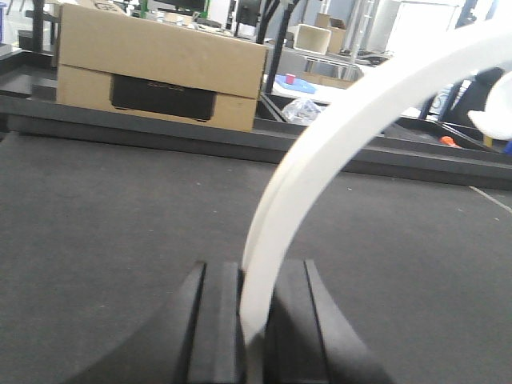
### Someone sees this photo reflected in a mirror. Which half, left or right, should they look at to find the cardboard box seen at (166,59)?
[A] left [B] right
[B]

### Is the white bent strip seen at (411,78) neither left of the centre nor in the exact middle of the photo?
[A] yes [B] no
[A]

